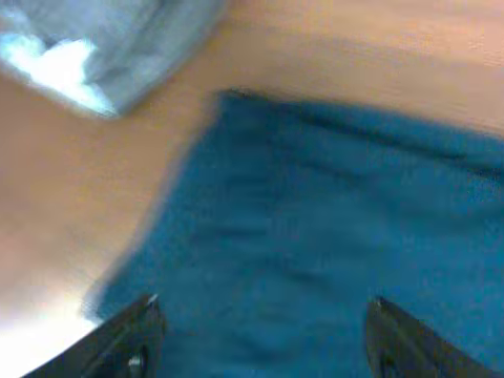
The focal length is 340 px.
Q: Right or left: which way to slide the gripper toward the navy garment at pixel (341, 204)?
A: right
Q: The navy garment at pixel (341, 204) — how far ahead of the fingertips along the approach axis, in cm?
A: 13.6
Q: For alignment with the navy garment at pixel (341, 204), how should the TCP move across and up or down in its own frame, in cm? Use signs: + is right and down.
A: [5.3, 3.6]
